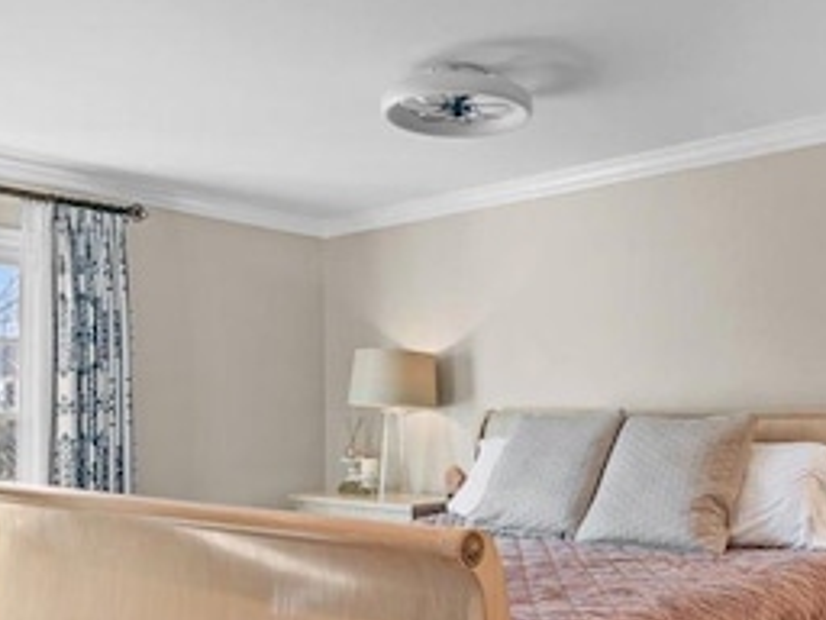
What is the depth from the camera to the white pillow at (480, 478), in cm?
406.6
